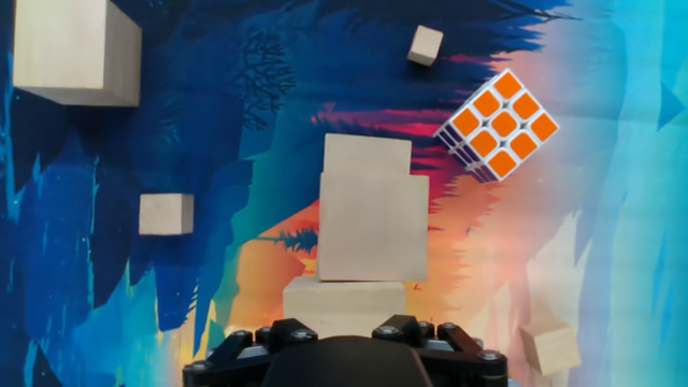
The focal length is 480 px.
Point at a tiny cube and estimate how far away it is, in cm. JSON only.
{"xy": [166, 211], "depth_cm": 35.0}
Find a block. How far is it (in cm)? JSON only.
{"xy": [77, 38], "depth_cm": 32.0}
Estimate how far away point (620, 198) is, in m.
0.389
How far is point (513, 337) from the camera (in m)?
0.385
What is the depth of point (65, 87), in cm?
32.1
